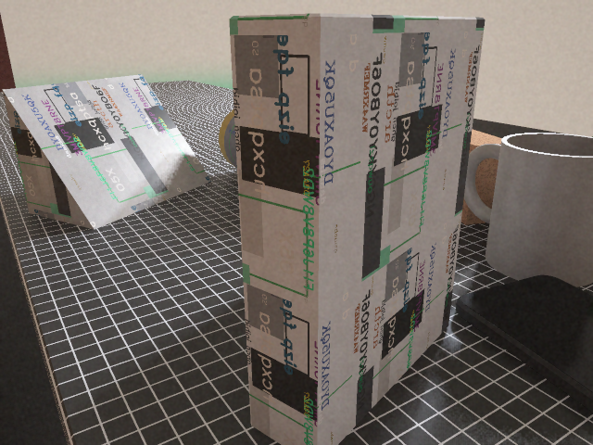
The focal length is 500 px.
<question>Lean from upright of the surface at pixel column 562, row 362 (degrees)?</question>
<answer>90 degrees</answer>
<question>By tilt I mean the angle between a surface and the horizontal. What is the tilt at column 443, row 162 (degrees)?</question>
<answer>90 degrees</answer>
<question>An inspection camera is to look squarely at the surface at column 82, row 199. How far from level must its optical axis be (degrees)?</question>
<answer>38 degrees</answer>
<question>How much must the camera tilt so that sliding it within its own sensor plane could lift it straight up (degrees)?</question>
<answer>21 degrees</answer>
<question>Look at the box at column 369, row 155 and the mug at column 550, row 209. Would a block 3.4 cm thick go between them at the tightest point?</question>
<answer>yes</answer>
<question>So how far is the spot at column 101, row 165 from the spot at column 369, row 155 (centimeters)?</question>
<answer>32.0 cm</answer>
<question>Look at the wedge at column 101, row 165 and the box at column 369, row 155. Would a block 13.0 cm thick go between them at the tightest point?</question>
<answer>yes</answer>
